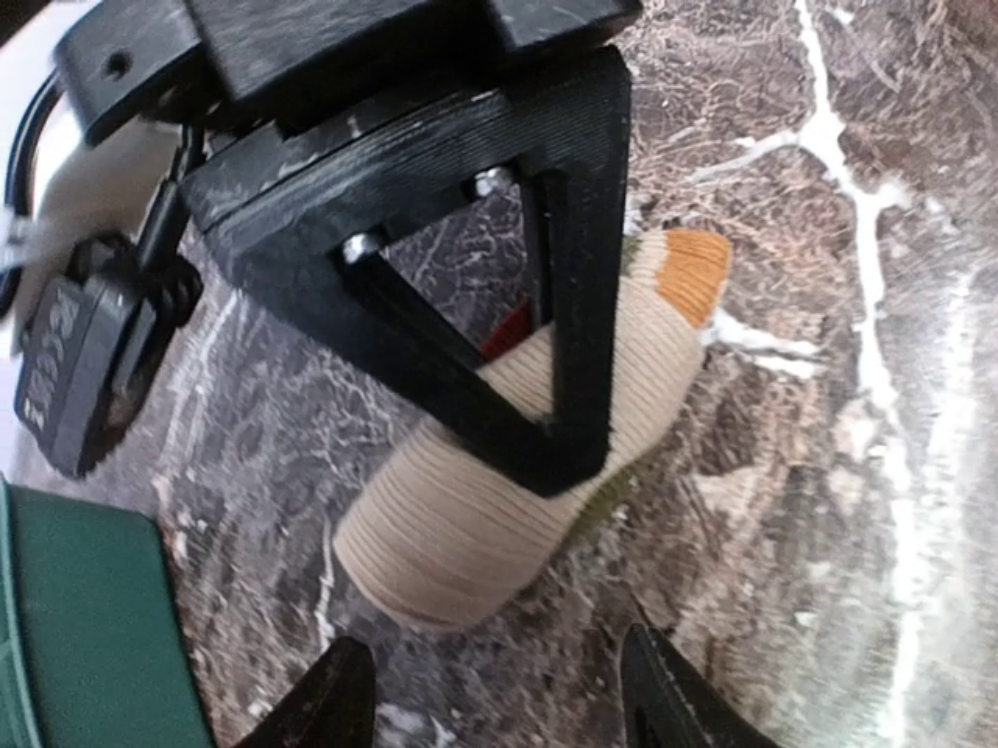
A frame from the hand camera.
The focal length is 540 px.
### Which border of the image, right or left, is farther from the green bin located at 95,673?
Right.

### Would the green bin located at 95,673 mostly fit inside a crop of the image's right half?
No.

